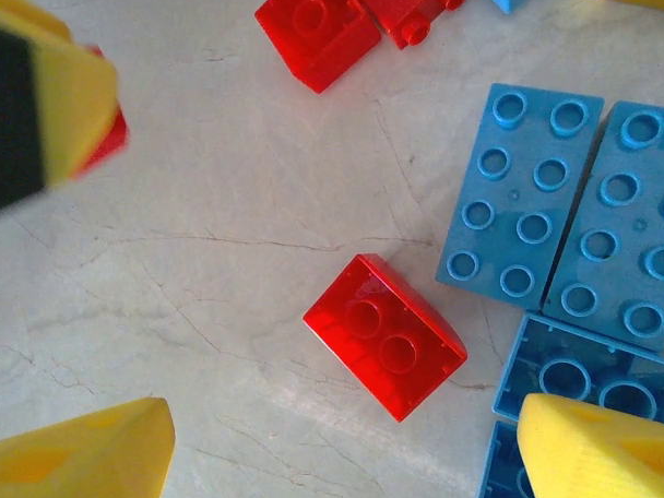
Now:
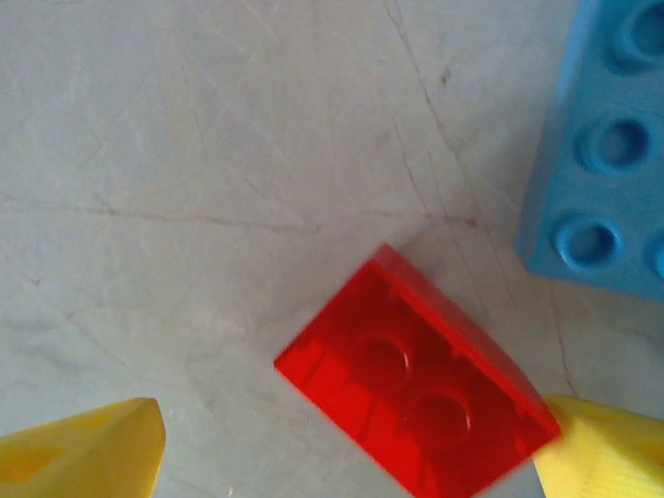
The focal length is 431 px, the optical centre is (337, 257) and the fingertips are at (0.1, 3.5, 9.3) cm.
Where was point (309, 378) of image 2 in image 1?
[324, 329]
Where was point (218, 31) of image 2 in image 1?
[287, 135]
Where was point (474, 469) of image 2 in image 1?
[419, 386]
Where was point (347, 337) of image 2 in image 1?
[346, 302]
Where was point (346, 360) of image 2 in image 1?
[346, 318]
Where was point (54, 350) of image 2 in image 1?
[164, 331]
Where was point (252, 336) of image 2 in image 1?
[294, 320]
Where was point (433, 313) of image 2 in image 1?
[392, 285]
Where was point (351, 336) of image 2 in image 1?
[348, 302]
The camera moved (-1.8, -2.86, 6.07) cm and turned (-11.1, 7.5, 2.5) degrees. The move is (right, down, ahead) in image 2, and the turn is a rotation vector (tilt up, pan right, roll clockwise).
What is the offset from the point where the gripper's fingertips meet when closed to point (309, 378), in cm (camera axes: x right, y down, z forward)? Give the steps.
Match in image 1: (324, 329)
Lens distortion: small
Corrected for the turn = (324, 329) rotated by (11.1, -7.5, -2.5) degrees = (269, 247)
Parallax in y = 247 − 378 = -131 px
Pixels from centre = 247 − 257 = -10 px
Depth = (focal length × move down − pixels from centre × move ahead) / parallax = (431 × (-2.86) − (-10) × 6.07) / (-131) = (-1232.66 − (-60.7)) / (-131) = -1171.96 / (-131) = 8.9 cm
Right of the camera = (x − centre x) × depth / focal length = (309 − 337) × 8.9 / 431 = -0.6 cm
Down from the camera = (y − centre y) × depth / focal length = (378 − 257) × 8.9 / 431 = 2.5 cm
From the fingertips = (right, down, depth) − fingertips = (-0.6, 2.5, 8.9) − (0.1, 3.5, 9.3) = (-0.7, -1.0, -0.4) cm
Between the fingers? maybe
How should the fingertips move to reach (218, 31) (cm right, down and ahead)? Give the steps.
Match in image 1: (287, 135)
Lens distortion: small
Corrected for the turn = (287, 135) rotated by (11.1, -7.5, -2.5) degrees = (214, 37)
Parallax in y = 37 − 31 = 6 px, too small to triangulate
Depth by eye ≈ 10.0 cm
Right of the camera = (x − centre x) × depth / focal length = (218 − 337) × 10.0 / 431 = -2.8 cm
Down from the camera = (y − centre y) × depth / focal length = (31 − 257) × 10.0 / 431 = -5.2 cm
From the fingertips = (right, down, depth) − fingertips = (-2.8, -5.2, 10.0) − (0.1, 3.5, 9.3) = (-2.9, -8.7, 0.7) cm
Between the fingers? no
